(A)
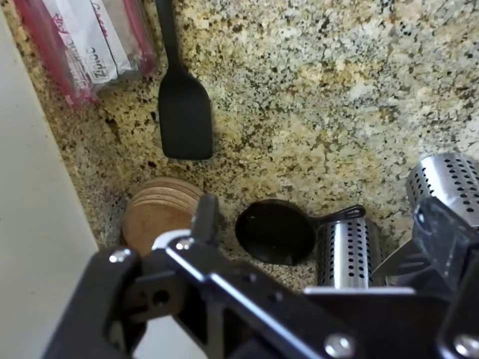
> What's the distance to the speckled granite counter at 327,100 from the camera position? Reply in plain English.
56.7 centimetres from the camera.
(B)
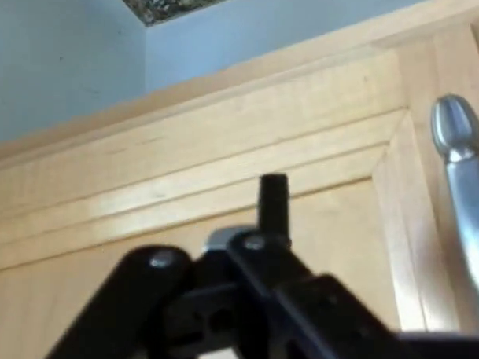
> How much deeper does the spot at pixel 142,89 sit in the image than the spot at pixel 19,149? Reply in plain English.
The gap is 44.6 centimetres.
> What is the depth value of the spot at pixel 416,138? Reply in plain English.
Somewhere near 19.2 centimetres.
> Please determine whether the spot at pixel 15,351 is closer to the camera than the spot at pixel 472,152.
No
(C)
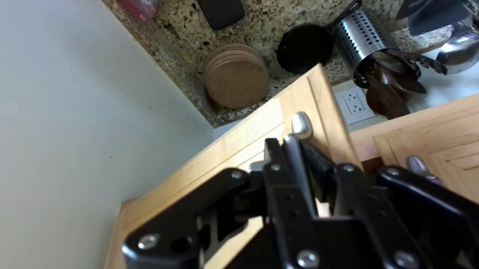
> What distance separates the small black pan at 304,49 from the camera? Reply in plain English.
It's about 75.9 centimetres away.
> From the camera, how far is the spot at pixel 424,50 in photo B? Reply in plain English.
Close to 20.6 centimetres.
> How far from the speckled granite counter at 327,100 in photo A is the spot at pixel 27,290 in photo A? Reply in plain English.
The distance is about 54.5 centimetres.
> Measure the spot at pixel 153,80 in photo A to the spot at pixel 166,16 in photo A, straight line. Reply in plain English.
Somewhere around 10.7 centimetres.
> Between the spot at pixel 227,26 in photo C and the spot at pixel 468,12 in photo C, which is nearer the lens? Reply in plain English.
The spot at pixel 468,12 in photo C is nearer the lens.
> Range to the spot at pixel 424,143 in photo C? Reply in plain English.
26.7 centimetres from the camera.
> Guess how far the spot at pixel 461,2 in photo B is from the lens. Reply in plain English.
I'd estimate 23.0 centimetres.
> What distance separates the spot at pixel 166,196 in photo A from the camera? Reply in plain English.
Somewhere near 66.4 centimetres.
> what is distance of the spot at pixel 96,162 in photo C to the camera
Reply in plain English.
Estimated at 42.3 centimetres.
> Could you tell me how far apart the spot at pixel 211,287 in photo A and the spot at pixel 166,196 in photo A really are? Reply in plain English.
It comes to 58.5 centimetres.
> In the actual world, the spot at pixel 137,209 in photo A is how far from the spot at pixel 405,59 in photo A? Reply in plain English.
Looks like 50.8 centimetres.
